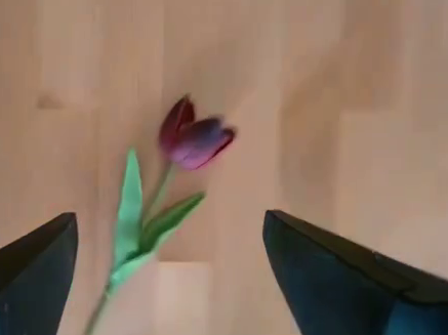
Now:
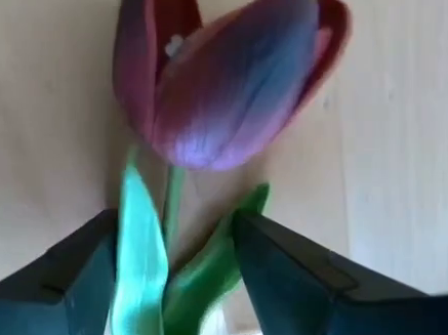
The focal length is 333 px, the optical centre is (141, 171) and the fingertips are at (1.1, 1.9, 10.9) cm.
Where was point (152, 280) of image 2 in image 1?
[139, 206]
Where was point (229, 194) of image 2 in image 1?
[189, 190]
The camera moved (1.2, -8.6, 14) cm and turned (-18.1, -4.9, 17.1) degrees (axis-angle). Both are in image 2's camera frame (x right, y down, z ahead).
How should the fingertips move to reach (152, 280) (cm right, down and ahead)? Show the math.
Same point in image 1: (139, 206)
Lens distortion: small
Without the rotation = (139, 206) rotated by (18.1, 4.9, -17.1) degrees = (162, 96)
Disparity in y = 96 - 280 = -184 px
Pixels from centre = 96 - 171 = -75 px
Depth = (focal length * move down - pixels from centre * move ahead) / disparity = (333 * (-8.6) - (-75) * 14) / (-184) = (-2863.8 - (-1050)) / (-184) = -1813.8 / (-184) = 9.9 cm
Right of the camera = (x - centre x) * depth / focal length = (152 - 141) * 9.9 / 333 = 0.3 cm
Down from the camera = (y - centre y) * depth / focal length = (280 - 171) * 9.9 / 333 = 3.2 cm
From the fingertips = (right, down, depth) - fingertips = (0.3, 3.2, 9.9) - (1.1, 1.9, 10.9) = (-0.8, 1.3, -1.0) cm
Between the fingers? yes
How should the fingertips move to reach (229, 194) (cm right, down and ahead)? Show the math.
Same point in image 1: (189, 190)
Lens distortion: small
Without the rotation = (189, 190) rotated by (18.1, 4.9, -17.1) degrees = (208, 63)
Disparity in y = 63 - 194 = -131 px
Pixels from centre = 63 - 171 = -108 px
Depth = (focal length * move down - pixels from centre * move ahead) / disparity = (333 * (-8.6) - (-108) * 14) / (-131) = (-2863.8 - (-1512)) / (-131) = -1351.8 / (-131) = 10.3 cm
Right of the camera = (x - centre x) * depth / focal length = (229 - 141) * 10.3 / 333 = 2.7 cm
Down from the camera = (y - centre y) * depth / focal length = (194 - 171) * 10.3 / 333 = 0.7 cm
From the fingertips = (right, down, depth) - fingertips = (2.7, 0.7, 10.3) - (1.1, 1.9, 10.9) = (1.6, -1.2, -0.6) cm
Between the fingers? maybe
